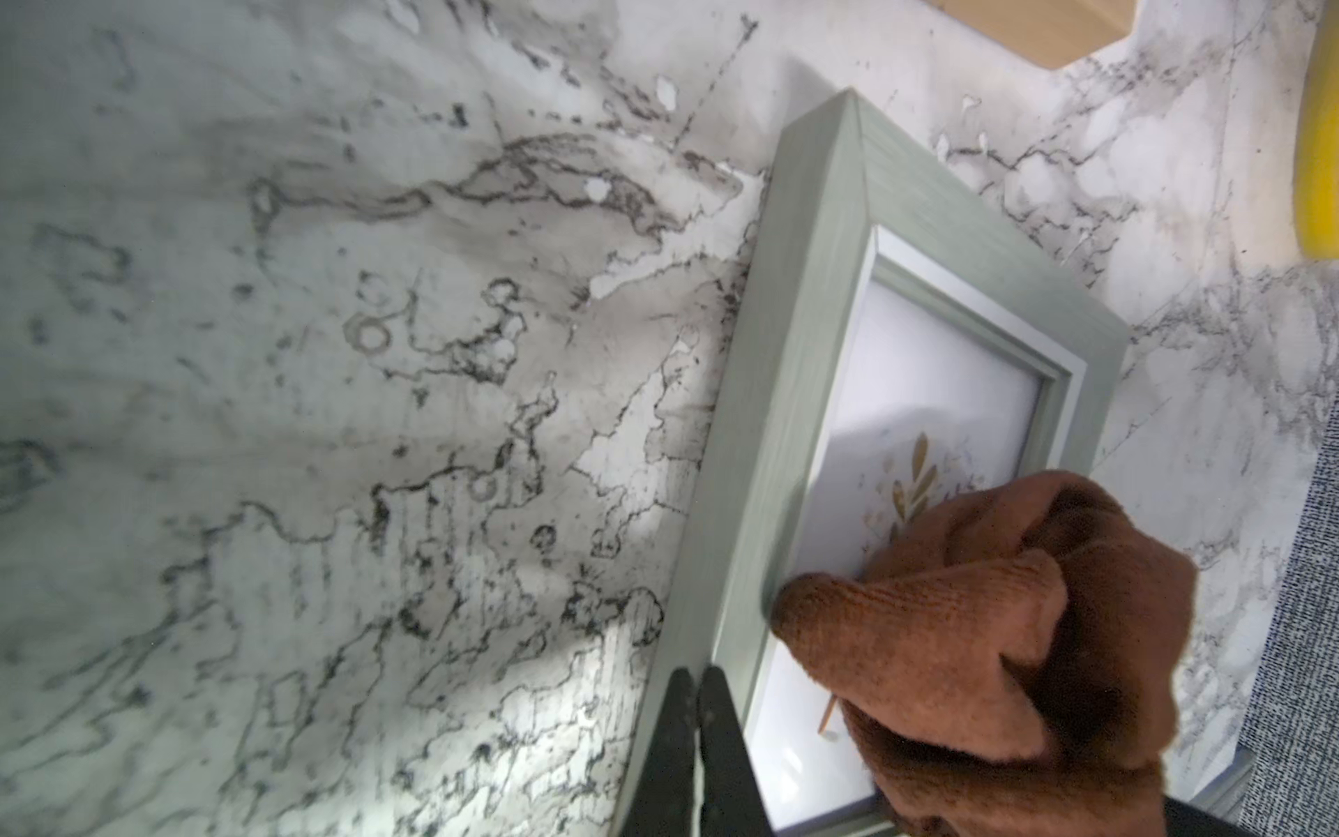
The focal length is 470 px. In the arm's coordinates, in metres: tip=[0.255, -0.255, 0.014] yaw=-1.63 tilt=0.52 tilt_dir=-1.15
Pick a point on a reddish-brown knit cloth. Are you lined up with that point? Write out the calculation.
Reddish-brown knit cloth: at (997, 652)
Spot straight below the gripper: (666, 665)
Gap right in the picture: about 0.060 m
Gap up in the picture: about 0.005 m
Picture right, in the arm's axes = (cos(yaw), sin(yaw)) = (cos(-1.63), sin(-1.63)) = (-0.059, -0.998)
Picture up, in the arm's axes = (-sin(yaw), cos(yaw)) = (0.998, -0.059)
Move = gap right * picture right + gap up * picture up = 0.060 * (-0.059, -0.998) + 0.005 * (0.998, -0.059) = (0.001, -0.060) m
New position = tip + move = (0.255, -0.255) + (0.001, -0.060) = (0.256, -0.315) m
Length of the move = sqrt(0.001^2 + (-0.060)^2) = 0.060 m
Lined up (within 0.02 m)? 0.060 >= 0.02, so no
